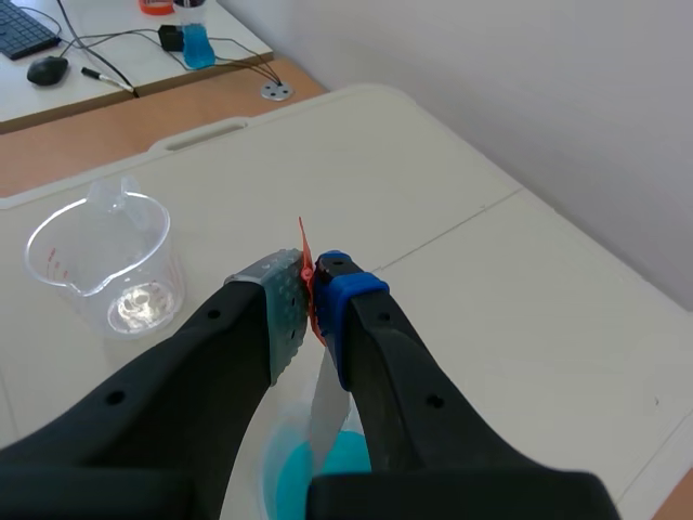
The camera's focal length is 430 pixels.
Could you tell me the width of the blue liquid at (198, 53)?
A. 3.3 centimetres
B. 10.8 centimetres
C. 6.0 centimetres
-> C
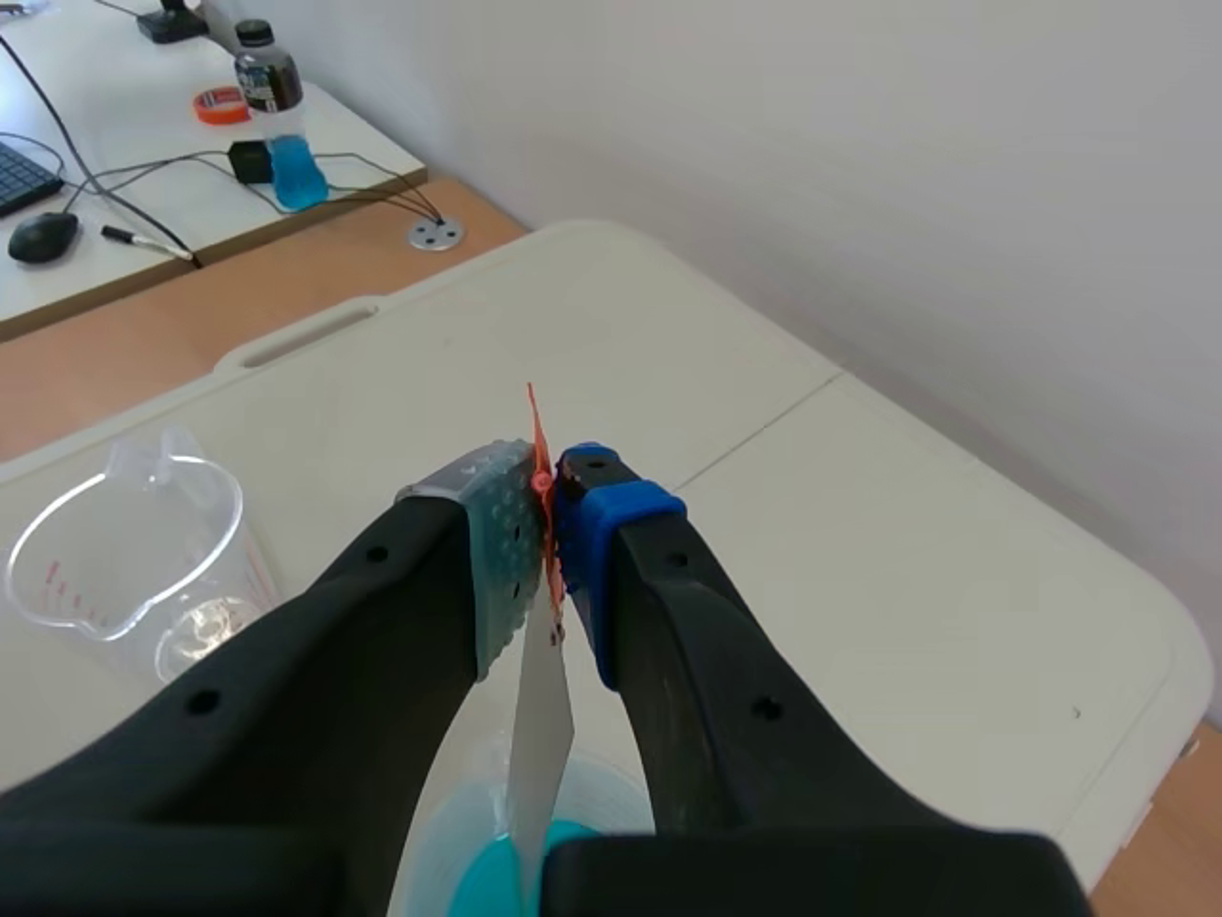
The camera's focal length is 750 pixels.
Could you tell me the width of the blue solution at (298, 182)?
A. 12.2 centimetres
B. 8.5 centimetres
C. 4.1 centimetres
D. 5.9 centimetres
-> D
